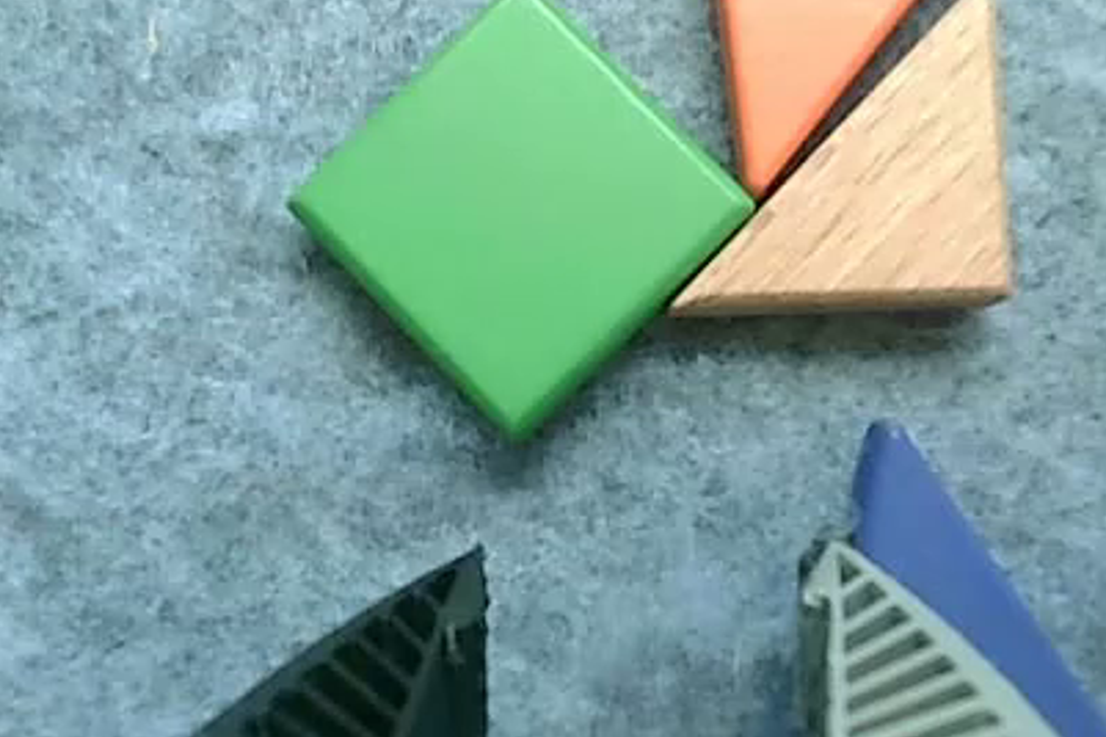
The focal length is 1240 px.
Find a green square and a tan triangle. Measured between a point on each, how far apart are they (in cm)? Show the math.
Green square: at (517, 205), depth ~ 12.8 cm
Tan triangle: at (889, 219), depth ~ 12.7 cm
Difference across the image ~ 3.8 cm
Depth difference = 12.8 - 12.7 = 0.1 cm
Distance = sqrt(difference across the image**2 + depth difference**2) = sqrt(3.8**2 + 0.1**2) = 3.8 cm
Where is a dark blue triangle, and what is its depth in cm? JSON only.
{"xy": [914, 531], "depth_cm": 12.4}
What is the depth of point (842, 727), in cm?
9.4
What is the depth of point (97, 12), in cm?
14.1
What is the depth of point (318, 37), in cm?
14.0
